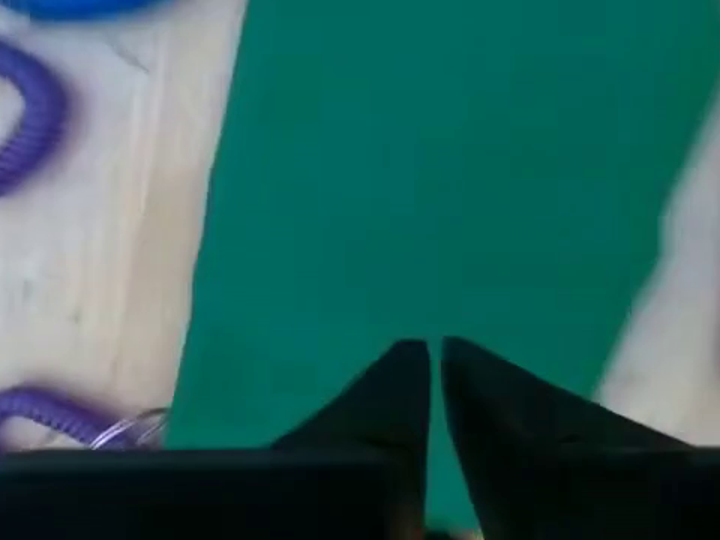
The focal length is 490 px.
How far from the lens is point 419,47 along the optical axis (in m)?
0.119

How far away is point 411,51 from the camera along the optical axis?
119mm

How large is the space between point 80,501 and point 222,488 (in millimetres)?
13

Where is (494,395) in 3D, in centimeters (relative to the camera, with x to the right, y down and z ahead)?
(2.0, 1.8, 7.0)

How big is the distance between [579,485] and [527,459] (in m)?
0.017

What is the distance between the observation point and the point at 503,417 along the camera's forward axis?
0.208 ft

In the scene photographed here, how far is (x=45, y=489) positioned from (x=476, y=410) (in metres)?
0.052

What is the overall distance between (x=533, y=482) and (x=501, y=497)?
0.014 m

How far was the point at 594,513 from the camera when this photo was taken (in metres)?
0.034

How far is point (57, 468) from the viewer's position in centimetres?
3.8

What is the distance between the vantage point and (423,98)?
4.73 inches

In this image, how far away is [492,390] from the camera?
7.2 centimetres

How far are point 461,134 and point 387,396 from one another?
0.074 meters

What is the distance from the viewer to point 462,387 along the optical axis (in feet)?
0.255

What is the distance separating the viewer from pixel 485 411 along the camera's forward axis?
0.218 feet

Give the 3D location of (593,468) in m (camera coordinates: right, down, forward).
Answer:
(0.016, 0.014, 0.034)

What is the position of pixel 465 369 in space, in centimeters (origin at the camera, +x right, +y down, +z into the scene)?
(1.8, 1.7, 8.2)

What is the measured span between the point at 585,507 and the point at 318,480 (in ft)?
0.065
